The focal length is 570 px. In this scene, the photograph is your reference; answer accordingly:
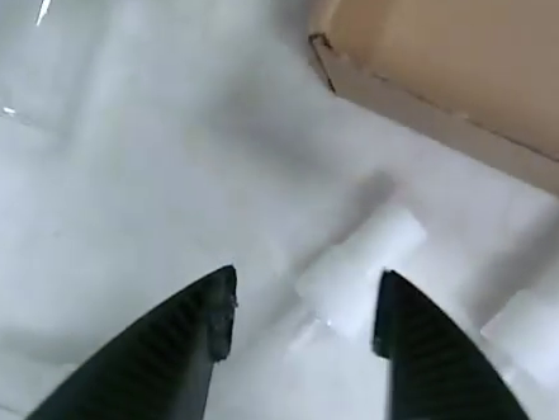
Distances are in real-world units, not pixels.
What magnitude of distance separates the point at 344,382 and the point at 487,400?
0.281ft

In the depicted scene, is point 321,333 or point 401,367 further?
point 321,333

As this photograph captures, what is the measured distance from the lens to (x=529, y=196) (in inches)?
6.74

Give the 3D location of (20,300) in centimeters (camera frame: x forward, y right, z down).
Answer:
(20.1, -9.1, 3.2)

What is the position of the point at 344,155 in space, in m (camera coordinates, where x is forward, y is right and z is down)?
(0.184, 0.021, -0.017)

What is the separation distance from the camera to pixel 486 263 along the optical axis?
0.172 metres

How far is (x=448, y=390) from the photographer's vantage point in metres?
0.097

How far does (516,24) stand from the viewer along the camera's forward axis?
0.174 meters

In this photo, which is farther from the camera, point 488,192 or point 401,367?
point 488,192

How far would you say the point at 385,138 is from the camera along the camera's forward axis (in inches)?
7.17

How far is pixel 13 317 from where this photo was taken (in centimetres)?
20.1

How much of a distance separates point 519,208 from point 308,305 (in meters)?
0.070

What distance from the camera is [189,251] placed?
0.191 meters

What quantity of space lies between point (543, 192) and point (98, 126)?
0.147m

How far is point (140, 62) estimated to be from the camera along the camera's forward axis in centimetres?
20.1

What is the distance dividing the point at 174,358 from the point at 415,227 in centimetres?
9.3

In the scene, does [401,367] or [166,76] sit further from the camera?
[166,76]

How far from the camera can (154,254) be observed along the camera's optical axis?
7.60 inches

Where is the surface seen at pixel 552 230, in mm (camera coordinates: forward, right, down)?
(169, 80, 6)

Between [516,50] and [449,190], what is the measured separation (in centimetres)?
4.6

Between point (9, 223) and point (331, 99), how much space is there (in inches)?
4.80
